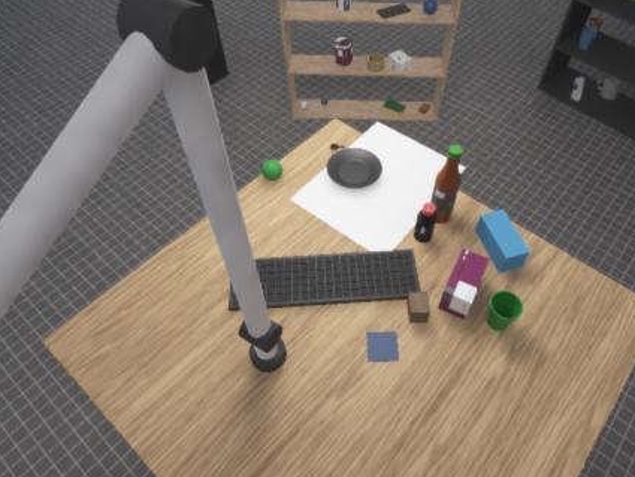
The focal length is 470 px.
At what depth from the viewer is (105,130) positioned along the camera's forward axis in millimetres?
415

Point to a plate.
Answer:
(354, 168)

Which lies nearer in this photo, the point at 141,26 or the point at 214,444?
the point at 141,26

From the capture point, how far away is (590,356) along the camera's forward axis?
38.15 inches

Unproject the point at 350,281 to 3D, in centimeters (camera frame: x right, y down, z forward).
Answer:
(7.8, 10.0, 109.1)

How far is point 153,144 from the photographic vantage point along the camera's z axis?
8.426 ft

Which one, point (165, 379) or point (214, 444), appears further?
point (165, 379)

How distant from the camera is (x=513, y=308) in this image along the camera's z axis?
1.00 m

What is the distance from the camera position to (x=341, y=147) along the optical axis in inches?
53.71

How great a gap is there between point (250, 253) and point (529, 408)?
647 millimetres

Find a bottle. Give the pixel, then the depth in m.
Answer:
(425,223), 1.098 m

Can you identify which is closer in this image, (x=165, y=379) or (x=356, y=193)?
(x=165, y=379)

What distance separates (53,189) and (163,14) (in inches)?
6.77

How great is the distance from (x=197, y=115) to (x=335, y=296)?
66.1 centimetres

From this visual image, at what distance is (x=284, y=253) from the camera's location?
1163 millimetres

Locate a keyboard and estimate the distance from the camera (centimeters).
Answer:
[335, 278], 109.4 centimeters

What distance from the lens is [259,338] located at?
88.5cm

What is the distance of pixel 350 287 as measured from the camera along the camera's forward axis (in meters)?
1.08

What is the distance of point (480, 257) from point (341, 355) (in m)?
0.37

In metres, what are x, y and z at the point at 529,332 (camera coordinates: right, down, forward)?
(0.466, 0.207, 1.008)

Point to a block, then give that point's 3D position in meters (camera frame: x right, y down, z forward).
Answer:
(501, 241), at (0.429, 0.008, 1.073)
